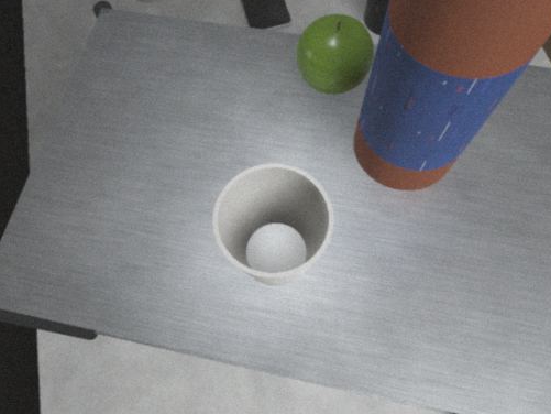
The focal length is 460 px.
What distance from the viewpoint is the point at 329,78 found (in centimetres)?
38.9

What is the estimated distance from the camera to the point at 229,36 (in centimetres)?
45.9

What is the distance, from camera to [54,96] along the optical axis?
0.73 metres

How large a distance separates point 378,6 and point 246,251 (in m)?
0.51

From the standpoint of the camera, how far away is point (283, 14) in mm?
763

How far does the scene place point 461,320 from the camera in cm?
35.5

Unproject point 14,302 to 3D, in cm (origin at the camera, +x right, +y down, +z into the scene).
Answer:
(-21.3, 7.8, 36.9)

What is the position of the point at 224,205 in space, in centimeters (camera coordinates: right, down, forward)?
(-3.4, -0.1, 31.0)

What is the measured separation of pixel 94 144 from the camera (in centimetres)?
41.9

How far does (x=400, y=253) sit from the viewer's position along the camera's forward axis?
0.38 meters

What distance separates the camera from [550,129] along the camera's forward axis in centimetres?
41.2

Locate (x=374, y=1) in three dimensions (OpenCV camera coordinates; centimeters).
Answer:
(15.1, -31.3, 70.2)

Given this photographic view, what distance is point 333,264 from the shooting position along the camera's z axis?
37.3 centimetres
